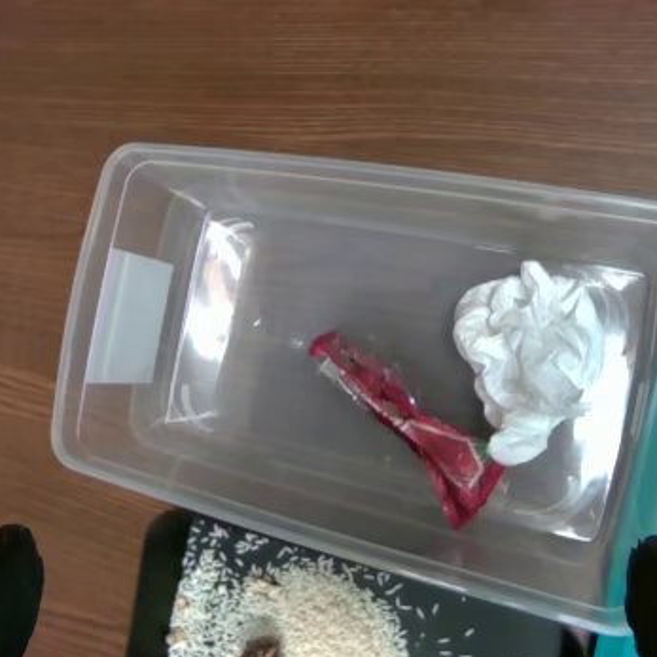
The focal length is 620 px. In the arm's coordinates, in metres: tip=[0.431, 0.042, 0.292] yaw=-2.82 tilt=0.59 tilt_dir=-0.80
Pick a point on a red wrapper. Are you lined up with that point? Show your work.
Red wrapper: pixel (462, 472)
Where the gripper would land: (463, 434)
Offset right in the picture ≈ 0.000 m
Offset up in the picture ≈ -0.022 m
Picture right, in the arm's axes = (cos(yaw), sin(yaw)) = (cos(-2.82), sin(-2.82)) = (-0.949, -0.316)
Picture up, in the arm's axes = (-sin(yaw), cos(yaw)) = (0.316, -0.949)
Move = offset right × picture right + offset up × picture up = 0.000 × (-0.949, -0.316) + (-0.022) × (0.316, -0.949) = (-0.007, 0.021) m
New position = tip + move = (0.431, 0.042) + (-0.007, 0.021) = (0.424, 0.063) m
Length of the move = √((-0.007)² + 0.021²) = 0.022 m
Lined up (within 0.02 m)? 0.022 ≥ 0.02, so no
